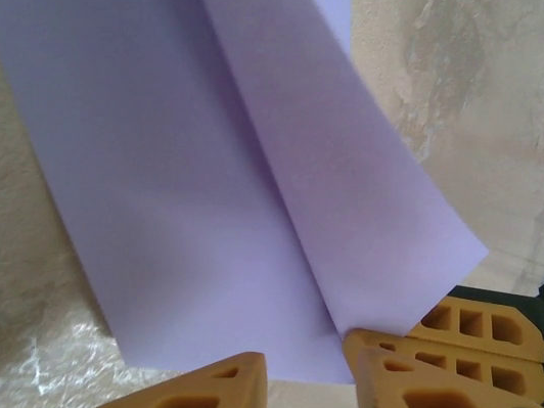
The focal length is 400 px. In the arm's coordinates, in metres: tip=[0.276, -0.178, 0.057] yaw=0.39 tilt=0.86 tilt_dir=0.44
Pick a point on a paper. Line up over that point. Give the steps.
Paper: at (245, 207)
Where the gripper would land: (204, 298)
Gap right in the picture ~ 0.016 m
Gap up in the picture ~ 0.025 m
Picture right, in the arm's axes = (cos(yaw), sin(yaw)) = (cos(0.39), sin(0.39)) = (0.925, 0.380)
Picture up, in the arm's axes = (-sin(yaw), cos(yaw)) = (-0.380, 0.925)
Move = gap right * picture right + gap up * picture up = 0.016 * (0.925, 0.380) + 0.025 * (-0.380, 0.925) = (0.005, 0.029) m
Target = tip + move = (0.276, -0.178) + (0.005, 0.029) = (0.281, -0.149) m
Distance to move = sqrt(0.005**2 + 0.029**2) = 0.029 m
Lined up already (within 0.02 m)? 0.029 >= 0.02, so no
